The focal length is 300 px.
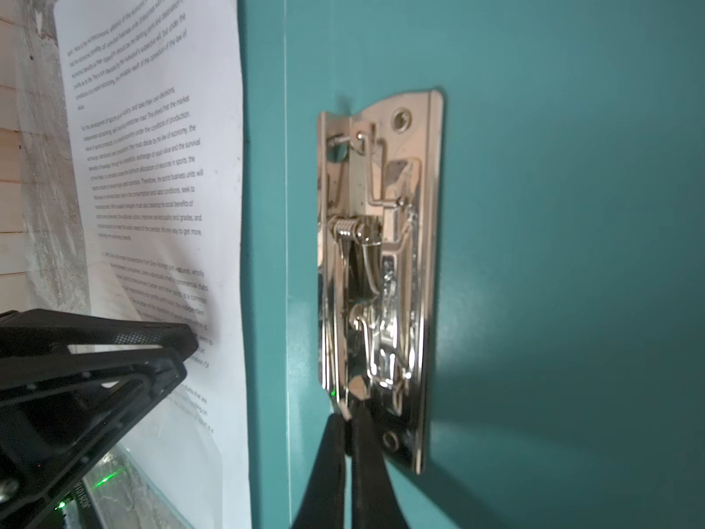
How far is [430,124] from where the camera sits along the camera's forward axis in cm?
7.6

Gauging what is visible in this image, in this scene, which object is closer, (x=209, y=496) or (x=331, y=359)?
(x=331, y=359)

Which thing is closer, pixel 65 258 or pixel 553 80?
pixel 553 80

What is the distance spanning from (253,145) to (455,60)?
77 mm

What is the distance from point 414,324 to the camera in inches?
3.37

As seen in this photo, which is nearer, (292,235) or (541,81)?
(541,81)

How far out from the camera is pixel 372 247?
0.090 meters

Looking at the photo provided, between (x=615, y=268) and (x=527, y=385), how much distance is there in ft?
0.103

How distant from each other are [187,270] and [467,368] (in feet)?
0.462

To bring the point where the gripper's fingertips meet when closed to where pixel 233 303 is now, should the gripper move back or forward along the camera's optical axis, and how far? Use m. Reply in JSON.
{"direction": "forward", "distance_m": 0.040}

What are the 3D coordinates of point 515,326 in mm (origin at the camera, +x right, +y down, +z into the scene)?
(40, 14, 74)

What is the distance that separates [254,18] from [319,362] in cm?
12.0

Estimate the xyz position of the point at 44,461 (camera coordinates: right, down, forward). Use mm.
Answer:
(-122, 73, 113)

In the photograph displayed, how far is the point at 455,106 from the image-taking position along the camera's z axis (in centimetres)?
7.3

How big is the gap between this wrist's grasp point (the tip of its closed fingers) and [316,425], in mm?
24

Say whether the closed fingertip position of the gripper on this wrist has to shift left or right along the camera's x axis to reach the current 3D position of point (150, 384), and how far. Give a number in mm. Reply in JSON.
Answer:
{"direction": "left", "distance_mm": 84}

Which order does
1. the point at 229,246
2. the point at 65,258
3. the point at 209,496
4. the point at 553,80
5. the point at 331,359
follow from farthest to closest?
the point at 65,258 > the point at 209,496 > the point at 229,246 > the point at 331,359 > the point at 553,80

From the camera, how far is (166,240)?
0.532 ft

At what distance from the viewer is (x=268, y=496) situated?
139 mm

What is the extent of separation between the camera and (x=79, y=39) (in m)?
0.202

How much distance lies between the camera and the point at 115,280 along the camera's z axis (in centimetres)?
21.3

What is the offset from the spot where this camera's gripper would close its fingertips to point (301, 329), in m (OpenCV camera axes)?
(-0.016, -0.025, 0.019)

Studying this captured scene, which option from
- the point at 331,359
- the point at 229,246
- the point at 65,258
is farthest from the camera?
the point at 65,258

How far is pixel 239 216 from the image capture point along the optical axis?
0.407 ft

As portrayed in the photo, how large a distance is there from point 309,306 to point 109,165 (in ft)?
0.622

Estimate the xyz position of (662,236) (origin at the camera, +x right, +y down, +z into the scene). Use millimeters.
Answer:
(58, -5, 58)

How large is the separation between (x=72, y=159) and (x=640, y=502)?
369 mm
